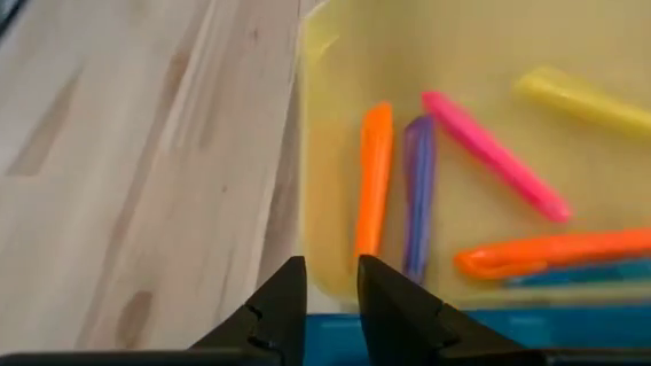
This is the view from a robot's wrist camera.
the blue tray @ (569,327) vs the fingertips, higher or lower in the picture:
lower
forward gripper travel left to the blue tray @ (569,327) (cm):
2.1
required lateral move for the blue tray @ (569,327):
right
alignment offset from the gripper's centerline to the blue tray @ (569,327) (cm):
right by 9.5 and down by 3.7
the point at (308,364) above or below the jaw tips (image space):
below
